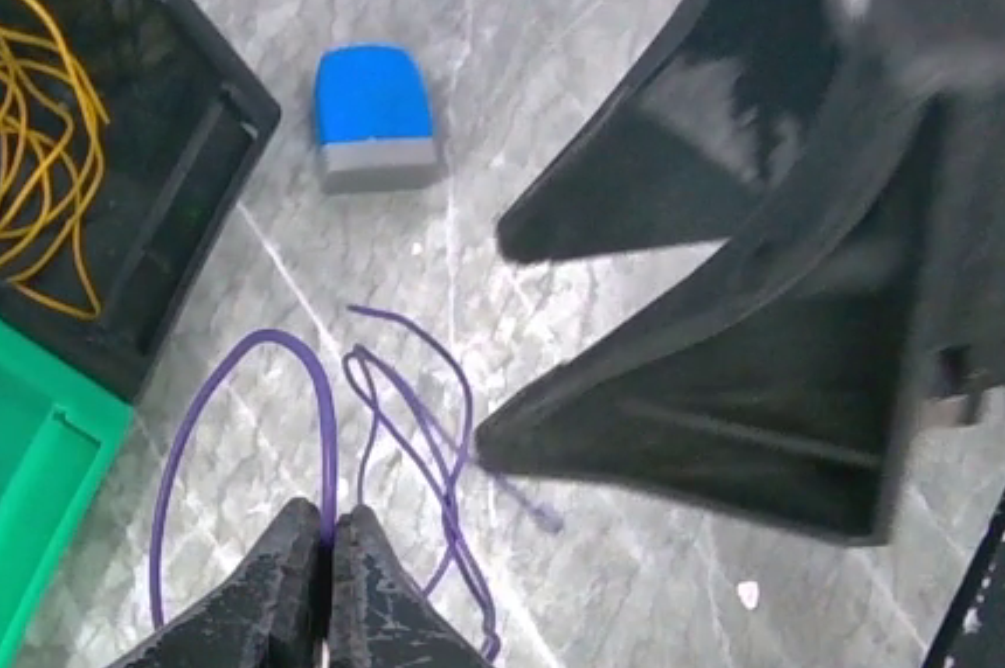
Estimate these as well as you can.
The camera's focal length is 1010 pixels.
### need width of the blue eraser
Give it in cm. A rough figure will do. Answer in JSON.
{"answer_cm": 4}

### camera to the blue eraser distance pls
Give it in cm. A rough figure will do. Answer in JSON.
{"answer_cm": 38}

